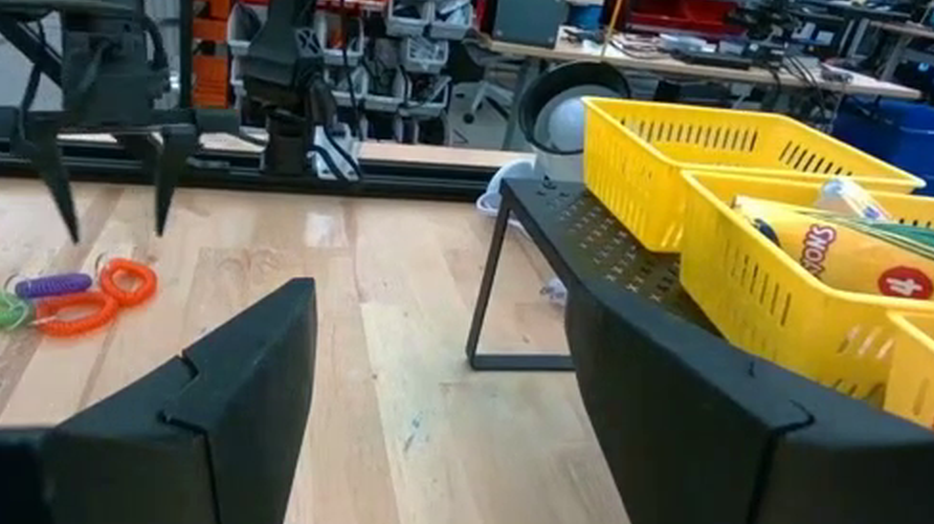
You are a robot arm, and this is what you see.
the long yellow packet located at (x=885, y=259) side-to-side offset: 173 millimetres to the right
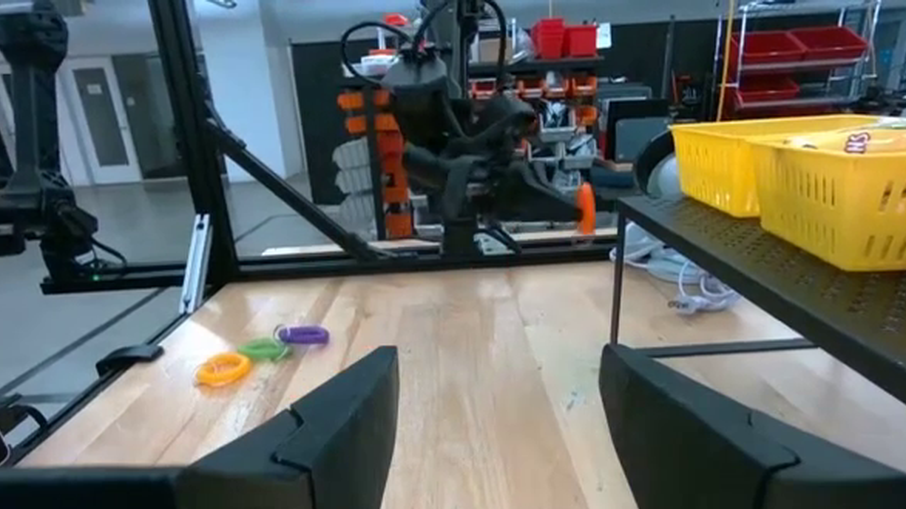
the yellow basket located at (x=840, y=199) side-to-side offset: 171 millimetres to the right
